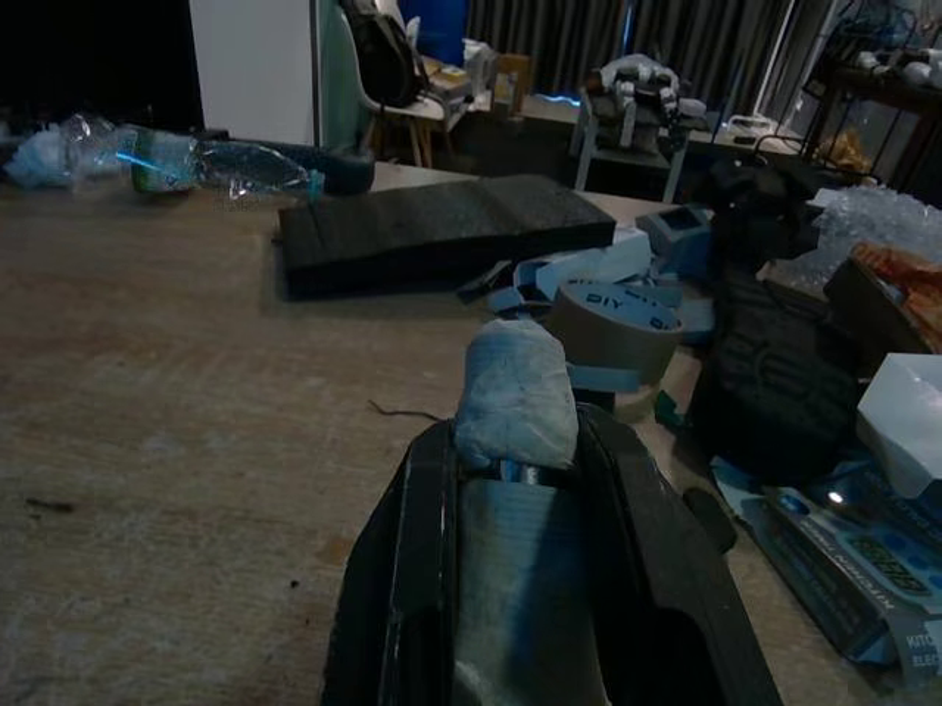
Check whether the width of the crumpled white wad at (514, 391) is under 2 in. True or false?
true
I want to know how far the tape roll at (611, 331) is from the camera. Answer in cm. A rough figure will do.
30 cm
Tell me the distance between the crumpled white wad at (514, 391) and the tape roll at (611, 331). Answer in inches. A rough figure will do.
9 in
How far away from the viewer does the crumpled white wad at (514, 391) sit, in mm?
97 mm
